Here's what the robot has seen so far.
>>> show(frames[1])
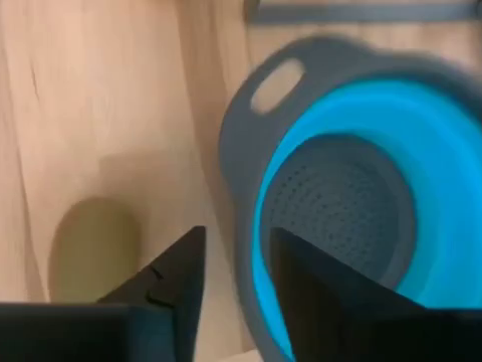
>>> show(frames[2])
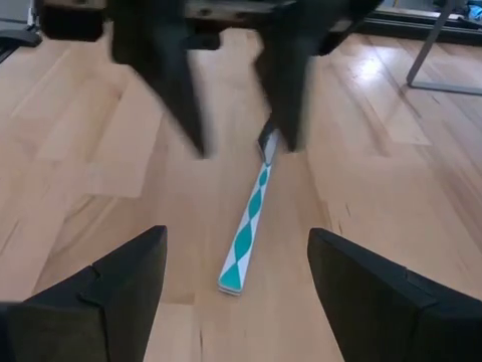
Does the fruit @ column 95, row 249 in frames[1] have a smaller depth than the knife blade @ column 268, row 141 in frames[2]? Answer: yes
